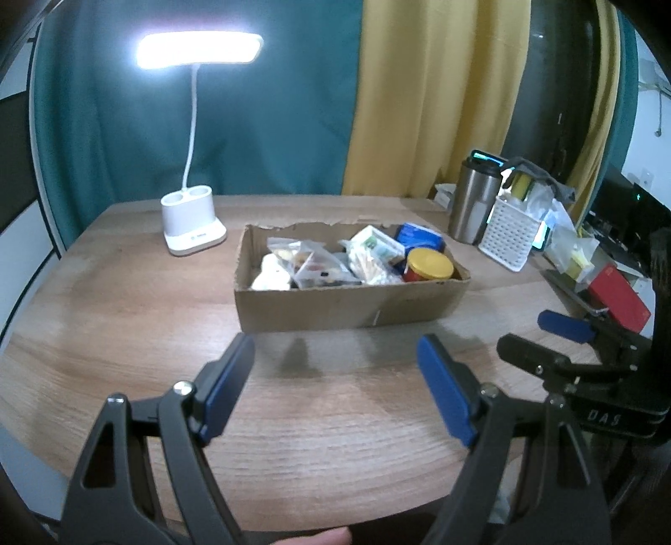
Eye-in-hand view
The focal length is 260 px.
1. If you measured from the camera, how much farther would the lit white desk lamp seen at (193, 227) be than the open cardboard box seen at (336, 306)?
My estimate is 132 millimeters.
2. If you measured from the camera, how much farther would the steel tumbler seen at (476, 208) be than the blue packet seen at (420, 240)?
My estimate is 93 millimeters.
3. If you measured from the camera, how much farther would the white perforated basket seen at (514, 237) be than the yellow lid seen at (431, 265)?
My estimate is 100 millimeters.
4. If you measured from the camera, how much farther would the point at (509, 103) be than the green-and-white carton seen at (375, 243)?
My estimate is 116 millimeters.
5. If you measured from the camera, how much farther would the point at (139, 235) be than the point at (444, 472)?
My estimate is 219 millimeters.
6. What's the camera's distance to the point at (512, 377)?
That's 232 millimeters.
